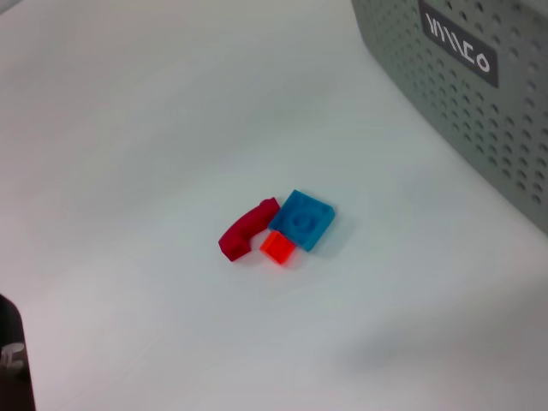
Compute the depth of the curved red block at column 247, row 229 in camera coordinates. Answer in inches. Roughly 13.6 inches.
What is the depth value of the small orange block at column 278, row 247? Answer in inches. Roughly 13.0 inches.
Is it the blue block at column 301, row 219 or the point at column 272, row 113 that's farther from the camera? The point at column 272, row 113.
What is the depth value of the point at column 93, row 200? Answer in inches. Roughly 16.8 inches.
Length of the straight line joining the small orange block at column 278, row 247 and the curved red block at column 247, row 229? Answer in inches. Roughly 1.1 inches.
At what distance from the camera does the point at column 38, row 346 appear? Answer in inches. Roughly 14.7 inches.
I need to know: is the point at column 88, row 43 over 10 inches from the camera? Yes.
